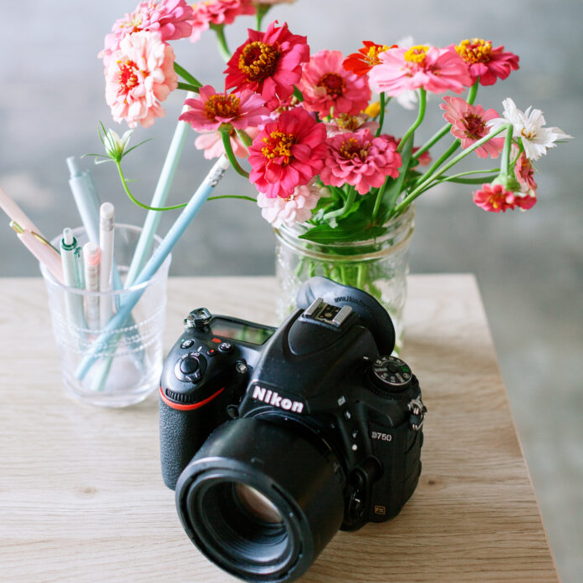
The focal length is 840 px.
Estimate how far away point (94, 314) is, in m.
0.70
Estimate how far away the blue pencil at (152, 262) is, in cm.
67.1
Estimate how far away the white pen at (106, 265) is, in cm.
65.2
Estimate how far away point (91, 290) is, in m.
0.65
